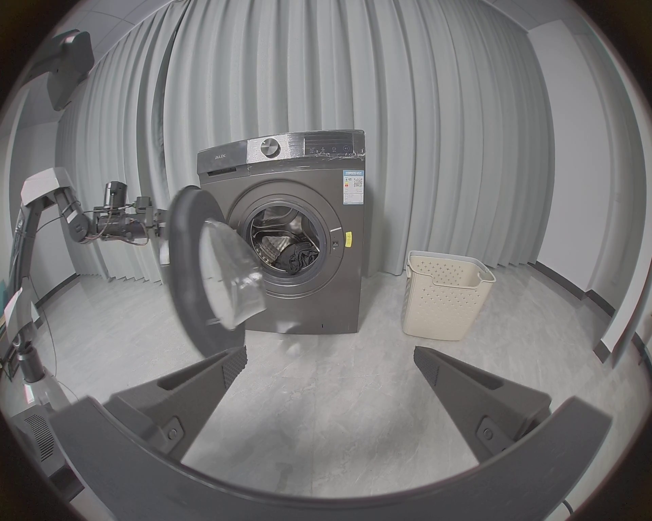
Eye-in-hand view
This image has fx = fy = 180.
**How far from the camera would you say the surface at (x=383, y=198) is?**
About 111.9 cm.

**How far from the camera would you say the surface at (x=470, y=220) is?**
About 111.6 cm.

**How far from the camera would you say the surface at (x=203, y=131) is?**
About 88.9 cm.

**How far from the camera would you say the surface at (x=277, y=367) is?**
About 65.1 cm.

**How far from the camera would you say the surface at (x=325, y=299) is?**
About 71.7 cm.

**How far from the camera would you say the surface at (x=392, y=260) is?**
About 127.7 cm.

